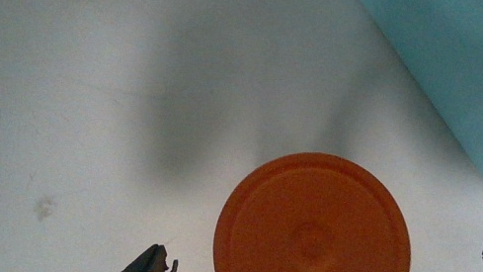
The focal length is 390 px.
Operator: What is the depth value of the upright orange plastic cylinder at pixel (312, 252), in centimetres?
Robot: approx. 9.3 centimeters
